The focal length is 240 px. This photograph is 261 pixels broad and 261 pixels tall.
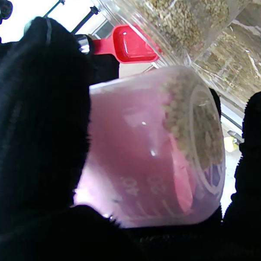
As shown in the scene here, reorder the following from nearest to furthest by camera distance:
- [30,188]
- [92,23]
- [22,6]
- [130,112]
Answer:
[30,188], [130,112], [92,23], [22,6]

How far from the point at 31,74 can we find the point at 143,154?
0.133 ft

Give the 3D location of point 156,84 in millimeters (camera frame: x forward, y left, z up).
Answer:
(82, -9, 16)

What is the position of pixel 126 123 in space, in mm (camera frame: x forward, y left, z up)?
(84, 1, 2)

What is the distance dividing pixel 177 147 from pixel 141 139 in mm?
13

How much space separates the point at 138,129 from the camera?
0.08 meters

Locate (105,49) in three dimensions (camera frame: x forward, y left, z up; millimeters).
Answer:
(206, 19, 68)

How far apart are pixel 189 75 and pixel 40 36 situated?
49mm

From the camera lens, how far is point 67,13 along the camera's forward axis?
1.69m

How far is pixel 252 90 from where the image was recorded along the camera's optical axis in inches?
12.81

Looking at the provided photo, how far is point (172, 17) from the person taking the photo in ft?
0.45

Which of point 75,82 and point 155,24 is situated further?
point 155,24

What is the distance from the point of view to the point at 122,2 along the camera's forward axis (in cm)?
14.1

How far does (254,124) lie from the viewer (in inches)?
4.56

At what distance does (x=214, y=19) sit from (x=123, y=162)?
0.392 feet

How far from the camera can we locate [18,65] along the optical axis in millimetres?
67

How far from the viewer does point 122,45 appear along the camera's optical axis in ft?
0.65

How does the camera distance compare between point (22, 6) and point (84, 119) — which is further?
point (22, 6)

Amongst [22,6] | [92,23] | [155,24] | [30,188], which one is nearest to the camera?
[30,188]

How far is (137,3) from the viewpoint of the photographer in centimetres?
13.6

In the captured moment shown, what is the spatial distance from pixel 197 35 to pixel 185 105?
9.1 cm

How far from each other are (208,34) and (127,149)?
11.4 centimetres
